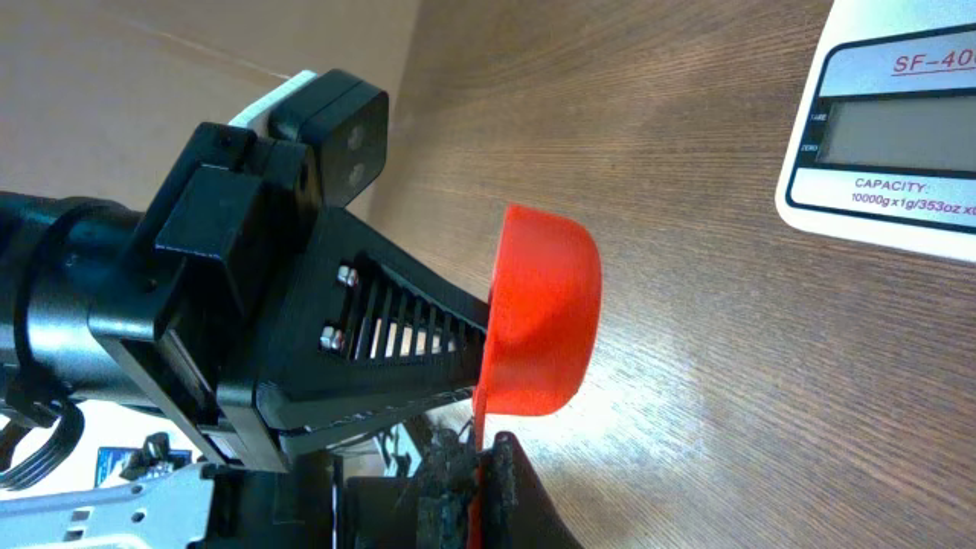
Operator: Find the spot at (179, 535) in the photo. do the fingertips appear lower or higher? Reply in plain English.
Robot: In the photo, the fingertips appear higher than the spot at (179, 535).
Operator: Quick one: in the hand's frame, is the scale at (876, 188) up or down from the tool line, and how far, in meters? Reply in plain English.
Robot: Move the gripper 0.031m up.
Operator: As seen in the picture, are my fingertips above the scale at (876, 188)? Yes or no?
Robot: No.
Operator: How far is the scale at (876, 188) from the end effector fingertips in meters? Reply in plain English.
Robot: 0.153m away.
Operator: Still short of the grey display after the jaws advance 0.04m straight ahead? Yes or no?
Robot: yes
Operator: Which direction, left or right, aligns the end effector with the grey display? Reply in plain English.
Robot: Right, judging by the image.
